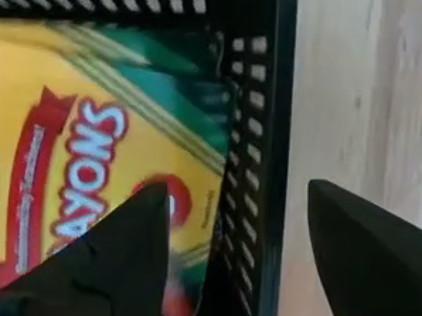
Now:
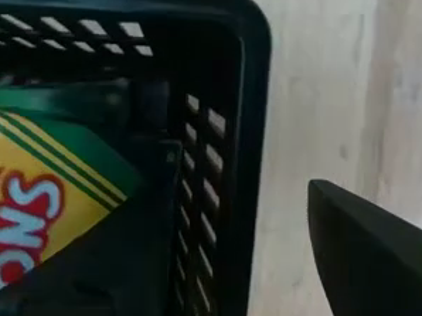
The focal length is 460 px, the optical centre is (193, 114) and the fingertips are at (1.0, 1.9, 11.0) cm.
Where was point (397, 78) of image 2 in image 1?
[402, 42]
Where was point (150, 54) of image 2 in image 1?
[204, 10]
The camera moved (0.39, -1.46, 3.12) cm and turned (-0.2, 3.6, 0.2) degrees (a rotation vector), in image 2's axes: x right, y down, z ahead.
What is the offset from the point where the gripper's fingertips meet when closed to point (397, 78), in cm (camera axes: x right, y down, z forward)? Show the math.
In image 1: (402, 42)
Lens distortion: small
With the camera's turn undone = (402, 42) rotated by (0.2, -3.6, -0.2) degrees = (368, 42)
Disparity in y = 42 - 78 = -36 px
Pixels from centre = 42 - 114 = -72 px
Depth = (focal length * move down - pixels from centre * move ahead) / disparity = (460 * (-1.46) - (-72) * 3.12) / (-36) = (-671.6 - (-224.64)) / (-36) = -446.96 / (-36) = 12.4 cm
Right of the camera = (x - centre x) * depth / focal length = (397 - 193) * 12.4 / 460 = 5.5 cm
Down from the camera = (y - centre y) * depth / focal length = (78 - 114) * 12.4 / 460 = -1.0 cm
Offset = (right, down, depth) - fingertips = (5.5, -1.0, 12.4) - (1.0, 1.9, 11.0) = (4.5, -2.9, 1.4) cm
Between the fingers? no
